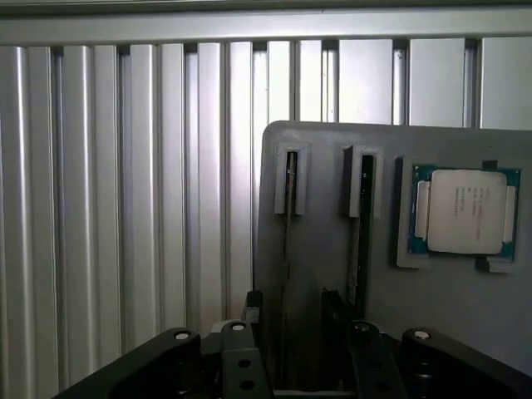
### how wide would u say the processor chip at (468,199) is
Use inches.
1.5

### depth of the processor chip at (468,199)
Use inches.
6.4

